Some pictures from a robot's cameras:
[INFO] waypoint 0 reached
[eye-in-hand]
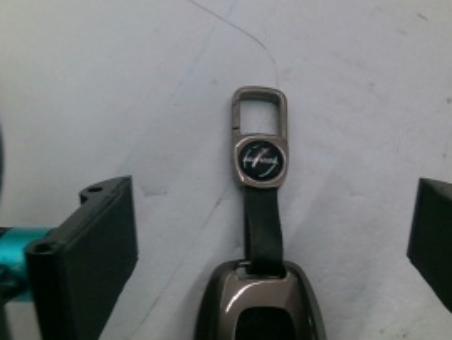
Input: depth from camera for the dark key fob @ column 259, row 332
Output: About 102mm
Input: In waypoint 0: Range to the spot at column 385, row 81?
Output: About 156mm
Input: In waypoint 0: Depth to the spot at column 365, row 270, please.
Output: About 128mm
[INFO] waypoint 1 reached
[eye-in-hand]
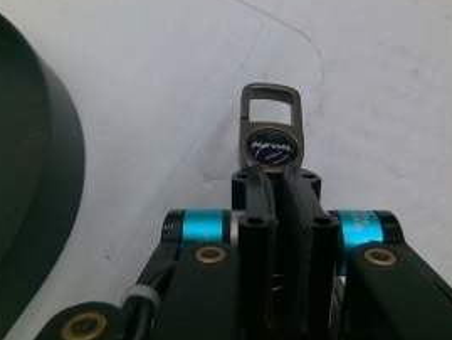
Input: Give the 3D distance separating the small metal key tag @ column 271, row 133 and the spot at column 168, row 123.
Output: About 54mm
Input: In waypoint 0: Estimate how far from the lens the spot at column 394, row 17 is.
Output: About 169mm
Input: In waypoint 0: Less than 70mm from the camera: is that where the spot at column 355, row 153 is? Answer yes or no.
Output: No
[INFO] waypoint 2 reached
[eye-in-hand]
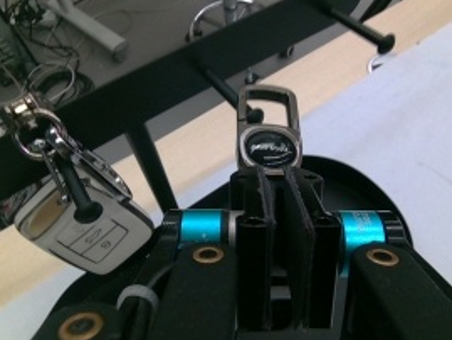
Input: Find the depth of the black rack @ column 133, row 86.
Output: About 143mm
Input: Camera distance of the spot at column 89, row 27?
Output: About 1518mm
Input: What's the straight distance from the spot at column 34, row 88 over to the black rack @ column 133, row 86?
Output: About 1436mm
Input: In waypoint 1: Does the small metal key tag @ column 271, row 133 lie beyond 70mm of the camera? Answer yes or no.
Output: Yes
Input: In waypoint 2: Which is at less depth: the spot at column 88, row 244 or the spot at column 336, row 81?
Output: The spot at column 88, row 244
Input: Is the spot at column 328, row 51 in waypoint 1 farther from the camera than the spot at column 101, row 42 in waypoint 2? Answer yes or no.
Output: No
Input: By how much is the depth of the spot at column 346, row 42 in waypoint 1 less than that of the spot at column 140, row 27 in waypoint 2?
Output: 1413mm
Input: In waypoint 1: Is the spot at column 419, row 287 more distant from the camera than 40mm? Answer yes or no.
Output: Yes
